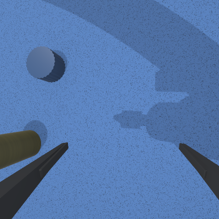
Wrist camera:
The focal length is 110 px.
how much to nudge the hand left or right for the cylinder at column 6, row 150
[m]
left: 0.153 m

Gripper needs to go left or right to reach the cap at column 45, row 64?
left

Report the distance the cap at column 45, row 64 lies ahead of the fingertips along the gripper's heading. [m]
0.100 m

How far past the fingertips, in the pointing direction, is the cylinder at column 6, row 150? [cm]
4.7 cm

